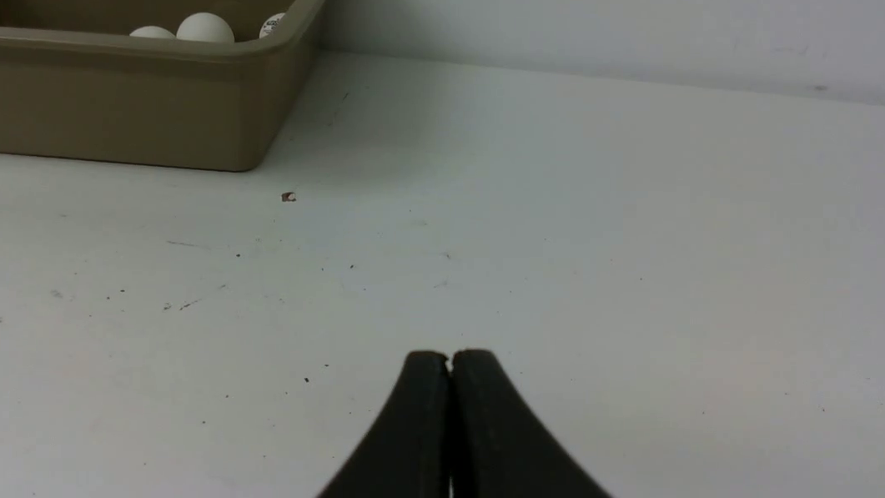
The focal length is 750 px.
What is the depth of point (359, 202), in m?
0.43
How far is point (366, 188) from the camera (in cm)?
44.3
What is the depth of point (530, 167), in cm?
46.8
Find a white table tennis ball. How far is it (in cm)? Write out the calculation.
Location: (203, 27)
Edge pixels: (179, 25), (231, 28)
Size in the image = sqrt((231 - 179)^2 + (28 - 25)^2) = 52 px
Actual size: about 3.4 cm
Distance from the camera = focal length * actual size / size in the image = 750 * 3.4 / 52 = 49.0 cm
